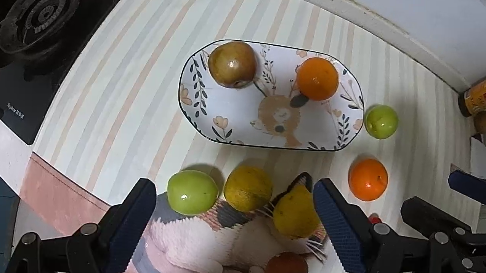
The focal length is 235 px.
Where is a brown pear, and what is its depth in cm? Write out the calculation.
Position in the image: (232, 64)
Edge pixels: (207, 64), (256, 64)
Apparent span = 256 - 207 = 49 px
True span ≈ 6.3 cm
Distance from the camera = focal length · true span / apparent span = 235 · 6.3 / 49 = 30.2 cm
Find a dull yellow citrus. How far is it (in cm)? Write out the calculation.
Position in the image: (248, 188)
Edge pixels: (237, 211), (259, 168)
Apparent span = √((259 - 237)² + (211 - 168)²) = 48 px
True span ≈ 5.6 cm
Distance from the camera = focal length · true span / apparent span = 235 · 5.6 / 48 = 27.4 cm
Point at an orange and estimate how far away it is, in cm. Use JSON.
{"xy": [317, 79], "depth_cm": 30.2}
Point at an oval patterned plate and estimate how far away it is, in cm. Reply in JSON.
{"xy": [346, 125], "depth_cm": 32.7}
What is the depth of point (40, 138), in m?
0.294
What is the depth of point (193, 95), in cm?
32.2
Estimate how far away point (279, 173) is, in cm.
31.4
